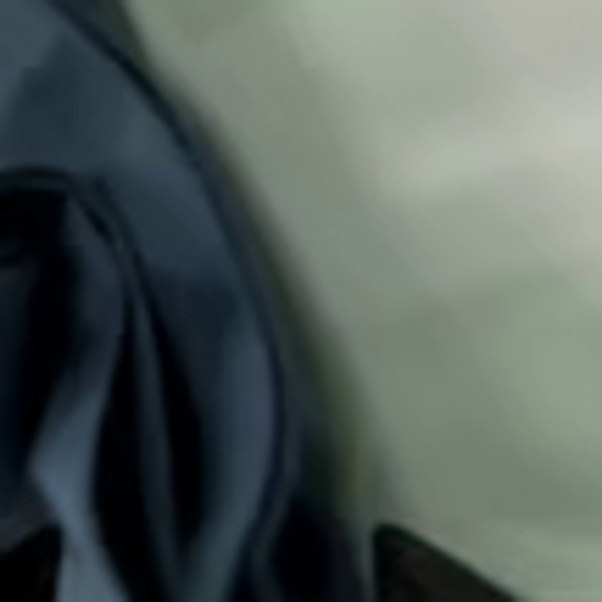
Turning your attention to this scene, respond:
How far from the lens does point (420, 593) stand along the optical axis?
17.2 cm

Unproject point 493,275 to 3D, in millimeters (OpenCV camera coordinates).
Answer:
(24, -3, 159)

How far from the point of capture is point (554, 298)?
0.509 ft

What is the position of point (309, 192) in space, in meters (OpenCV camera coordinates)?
(0.001, -0.015, 0.172)

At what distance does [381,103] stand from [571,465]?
5.1 cm

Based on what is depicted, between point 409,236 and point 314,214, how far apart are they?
0.049 ft

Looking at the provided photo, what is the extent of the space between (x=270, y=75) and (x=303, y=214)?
0.76 inches

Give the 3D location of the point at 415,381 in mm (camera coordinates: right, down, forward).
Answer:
(15, 11, 173)

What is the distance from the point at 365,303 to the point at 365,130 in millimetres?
25

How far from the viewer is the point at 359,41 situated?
158 millimetres

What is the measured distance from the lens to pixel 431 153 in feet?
0.52

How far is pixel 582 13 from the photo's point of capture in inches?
5.48

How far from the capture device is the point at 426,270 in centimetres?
16.5

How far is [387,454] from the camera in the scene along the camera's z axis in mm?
181

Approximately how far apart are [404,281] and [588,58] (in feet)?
0.13

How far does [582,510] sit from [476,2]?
0.212ft

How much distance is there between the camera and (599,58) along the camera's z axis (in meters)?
0.14

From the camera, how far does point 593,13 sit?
0.14m
